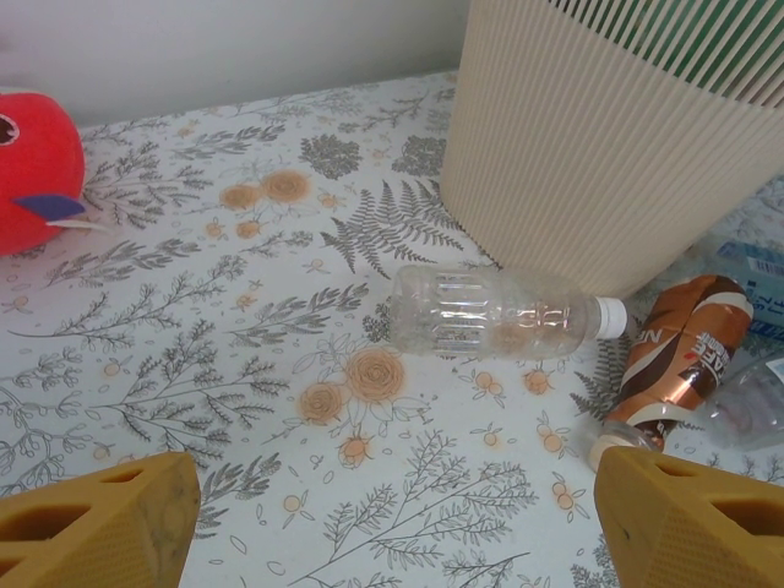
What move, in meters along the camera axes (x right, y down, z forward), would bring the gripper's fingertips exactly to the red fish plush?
[-0.230, -0.128, 0.223]
